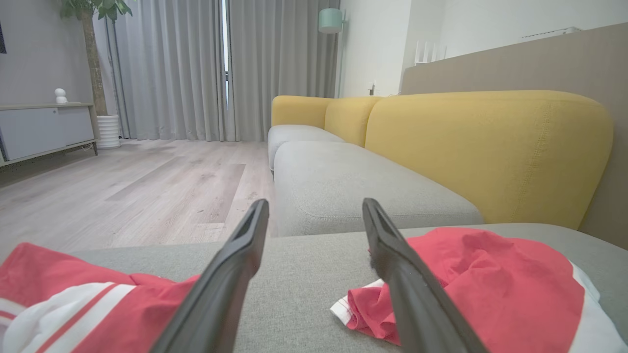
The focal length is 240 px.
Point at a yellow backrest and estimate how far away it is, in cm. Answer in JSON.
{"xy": [511, 146], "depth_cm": 65.6}
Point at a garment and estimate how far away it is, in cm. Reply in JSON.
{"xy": [79, 307], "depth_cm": 13.7}
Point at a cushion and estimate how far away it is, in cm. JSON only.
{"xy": [330, 174], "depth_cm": 80.5}
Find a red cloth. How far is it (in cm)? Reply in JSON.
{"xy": [515, 292], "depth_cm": 25.4}
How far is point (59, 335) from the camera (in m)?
0.124
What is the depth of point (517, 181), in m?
0.647
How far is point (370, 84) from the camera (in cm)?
227.1
